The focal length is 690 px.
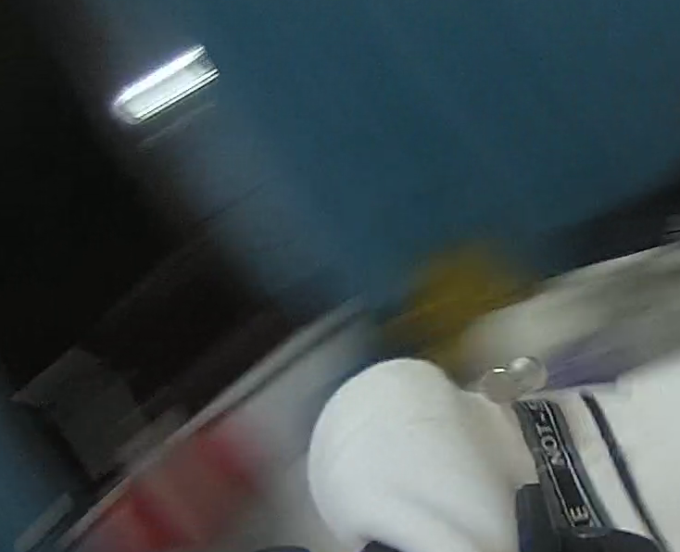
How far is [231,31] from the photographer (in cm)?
164.2

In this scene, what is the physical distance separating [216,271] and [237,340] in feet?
0.666

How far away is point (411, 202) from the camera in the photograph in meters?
1.613

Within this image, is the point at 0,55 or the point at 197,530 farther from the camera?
the point at 0,55

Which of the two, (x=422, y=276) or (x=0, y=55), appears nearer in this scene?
(x=422, y=276)

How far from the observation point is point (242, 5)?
1.643 m

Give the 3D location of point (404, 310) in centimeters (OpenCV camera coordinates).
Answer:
(13.3, 7.1, 143.4)

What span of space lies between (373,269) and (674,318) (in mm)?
760

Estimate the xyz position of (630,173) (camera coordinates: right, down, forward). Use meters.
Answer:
(0.692, -0.261, 1.567)

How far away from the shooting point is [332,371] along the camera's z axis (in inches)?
65.79

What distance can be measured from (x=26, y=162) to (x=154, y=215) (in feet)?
1.561

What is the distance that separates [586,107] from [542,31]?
0.223 m

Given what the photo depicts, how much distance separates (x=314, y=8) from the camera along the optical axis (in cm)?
163.0

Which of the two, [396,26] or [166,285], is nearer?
[396,26]

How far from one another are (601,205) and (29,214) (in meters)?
1.604

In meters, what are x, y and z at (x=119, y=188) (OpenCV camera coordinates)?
(-0.635, -0.254, 1.908)

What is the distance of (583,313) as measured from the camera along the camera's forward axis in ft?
3.478

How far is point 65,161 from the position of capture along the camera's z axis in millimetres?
1926

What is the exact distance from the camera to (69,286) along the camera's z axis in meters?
1.924

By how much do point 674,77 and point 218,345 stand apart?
1381 mm

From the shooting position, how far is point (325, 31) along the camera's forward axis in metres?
1.629
